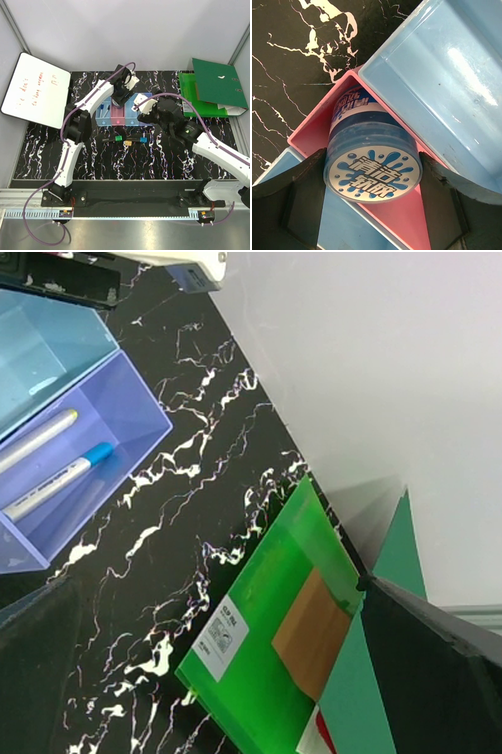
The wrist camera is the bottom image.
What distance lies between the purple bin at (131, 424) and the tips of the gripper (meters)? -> 0.314 m from the fingertips.
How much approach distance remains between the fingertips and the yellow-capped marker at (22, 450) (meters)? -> Roughly 0.205 m ahead of the tips.
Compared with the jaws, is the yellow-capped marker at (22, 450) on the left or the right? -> Pretty sure it's left.
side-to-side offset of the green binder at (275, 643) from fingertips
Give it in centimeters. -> Should be 6.2 cm to the right.
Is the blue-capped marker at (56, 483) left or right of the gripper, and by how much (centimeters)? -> My estimate is 13.0 cm to the left.
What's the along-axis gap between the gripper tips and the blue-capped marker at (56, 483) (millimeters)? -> 195 mm in the pointing direction.
